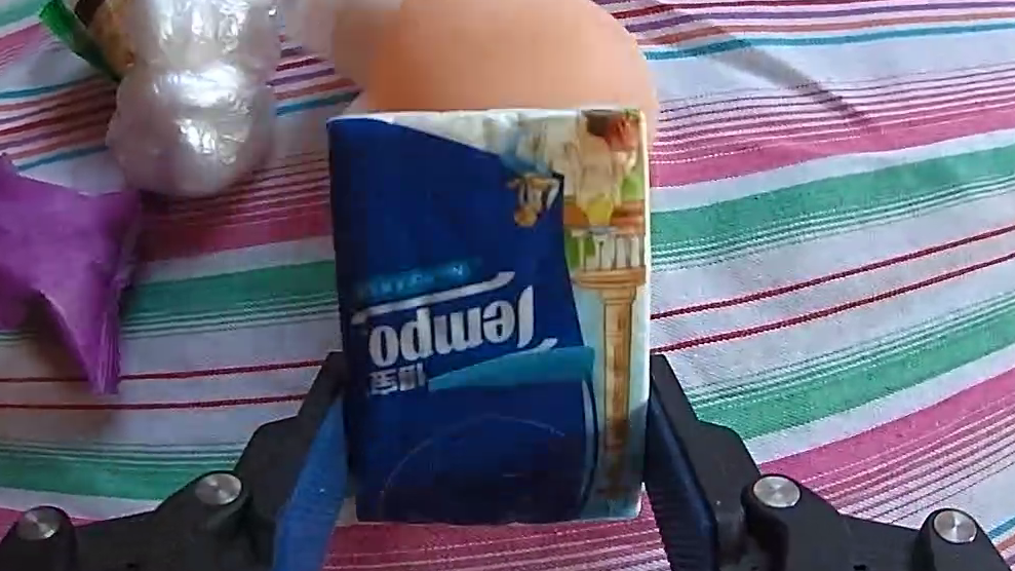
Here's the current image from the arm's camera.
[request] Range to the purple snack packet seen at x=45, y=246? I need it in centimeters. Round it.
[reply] Close to 13 centimeters.
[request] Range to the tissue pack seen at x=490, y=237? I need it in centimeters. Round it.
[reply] Close to 10 centimeters.
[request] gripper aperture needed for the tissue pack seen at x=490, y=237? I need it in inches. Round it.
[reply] Best guess: 2 inches.
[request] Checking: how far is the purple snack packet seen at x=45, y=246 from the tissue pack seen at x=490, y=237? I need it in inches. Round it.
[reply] Just about 4 inches.
